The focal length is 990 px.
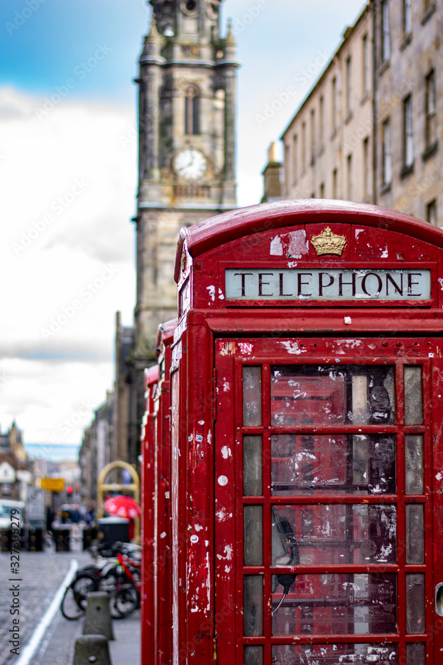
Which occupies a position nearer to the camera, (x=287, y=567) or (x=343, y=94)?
(x=287, y=567)

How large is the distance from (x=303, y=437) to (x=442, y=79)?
63.0 ft

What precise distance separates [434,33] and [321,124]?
1338 cm

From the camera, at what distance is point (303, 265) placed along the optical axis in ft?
15.3

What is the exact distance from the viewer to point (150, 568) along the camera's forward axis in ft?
26.9

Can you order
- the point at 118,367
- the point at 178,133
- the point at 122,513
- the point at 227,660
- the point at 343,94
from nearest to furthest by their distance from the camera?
1. the point at 227,660
2. the point at 122,513
3. the point at 343,94
4. the point at 178,133
5. the point at 118,367

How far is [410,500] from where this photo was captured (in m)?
4.54

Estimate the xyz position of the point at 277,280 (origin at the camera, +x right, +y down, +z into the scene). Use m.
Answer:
(0.26, -0.25, 4.66)

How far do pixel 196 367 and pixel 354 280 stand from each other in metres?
0.87

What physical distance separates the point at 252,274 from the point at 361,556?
139cm

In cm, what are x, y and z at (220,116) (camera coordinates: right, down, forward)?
(-8, -1296, 5925)

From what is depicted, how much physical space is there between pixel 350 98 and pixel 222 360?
93.4ft

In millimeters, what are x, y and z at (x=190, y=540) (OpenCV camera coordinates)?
(-137, 929, 4426)

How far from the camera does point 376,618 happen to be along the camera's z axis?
452cm

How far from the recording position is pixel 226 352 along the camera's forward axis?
4.52 meters

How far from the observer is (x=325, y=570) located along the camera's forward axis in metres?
4.50

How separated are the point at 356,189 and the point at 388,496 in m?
27.0

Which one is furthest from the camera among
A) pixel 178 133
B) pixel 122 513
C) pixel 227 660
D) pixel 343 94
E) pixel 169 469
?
pixel 178 133

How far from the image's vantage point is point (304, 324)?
4.57 metres

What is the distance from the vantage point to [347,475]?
4574 mm

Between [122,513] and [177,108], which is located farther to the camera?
[177,108]

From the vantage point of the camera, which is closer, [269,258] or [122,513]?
[269,258]

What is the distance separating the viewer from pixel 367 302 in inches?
183
